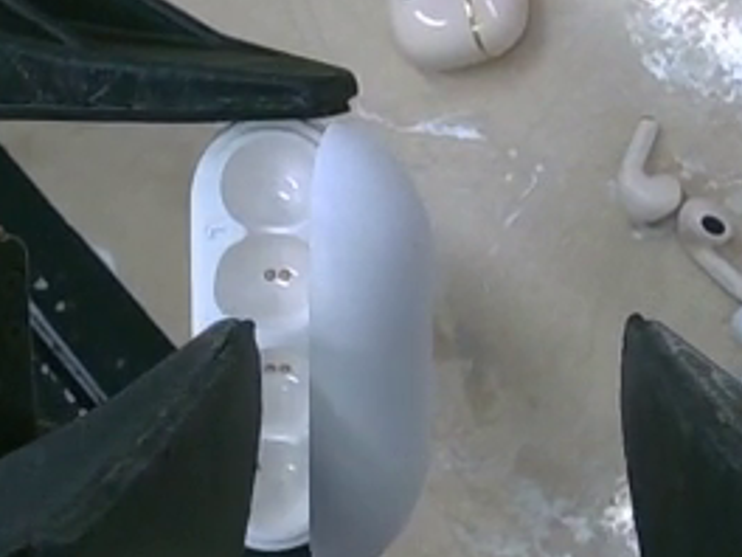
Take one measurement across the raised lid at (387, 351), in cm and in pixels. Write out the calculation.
Actual size ~ 1.8 cm
Opposite edges: (310, 351), (431, 351)
Apparent size = 431 - 310 = 121 px
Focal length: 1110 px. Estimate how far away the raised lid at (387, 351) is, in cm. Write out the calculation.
Depth = focal length * actual size / apparent size = 1110 * 1.8 / 121 = 16.5 cm
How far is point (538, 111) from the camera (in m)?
0.345
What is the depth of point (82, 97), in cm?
15.1
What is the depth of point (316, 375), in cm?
16.1
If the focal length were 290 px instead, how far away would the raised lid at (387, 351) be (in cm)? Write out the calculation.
Depth = focal length * actual size / apparent size = 290 * 1.8 / 121 = 4.3 cm
